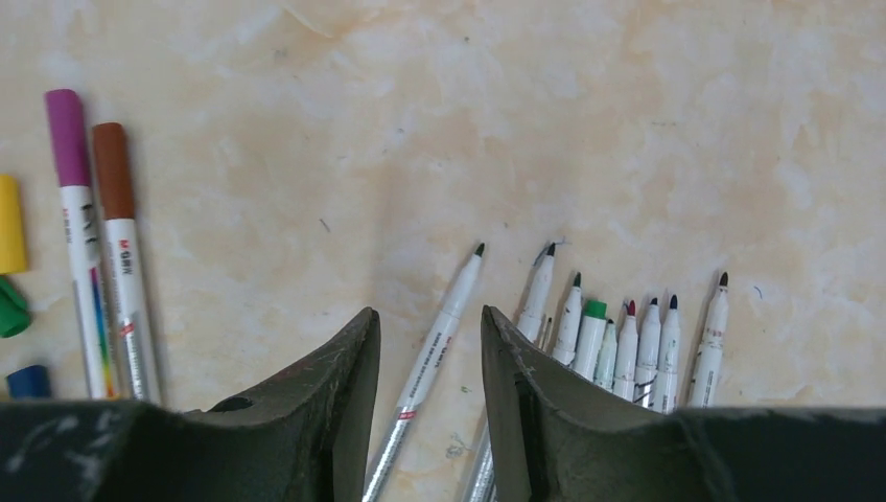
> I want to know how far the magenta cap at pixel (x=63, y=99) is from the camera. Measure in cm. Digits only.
19.2
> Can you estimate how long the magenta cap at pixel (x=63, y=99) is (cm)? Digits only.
4.2
